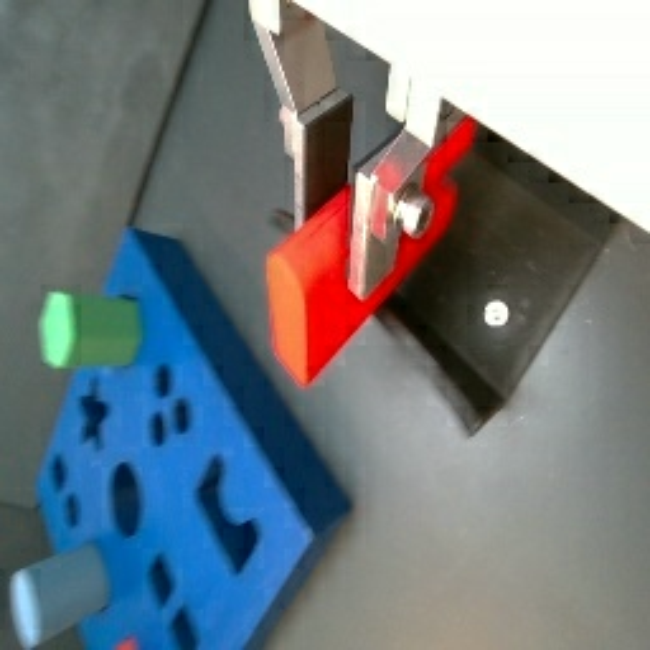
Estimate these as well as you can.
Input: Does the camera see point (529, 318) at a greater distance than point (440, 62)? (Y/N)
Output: Y
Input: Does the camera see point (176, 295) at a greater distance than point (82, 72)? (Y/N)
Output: N
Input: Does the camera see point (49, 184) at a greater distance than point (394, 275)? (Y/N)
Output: Y
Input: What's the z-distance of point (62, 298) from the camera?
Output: 260 mm
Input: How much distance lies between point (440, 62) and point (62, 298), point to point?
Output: 268 mm
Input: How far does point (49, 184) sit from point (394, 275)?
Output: 348 mm
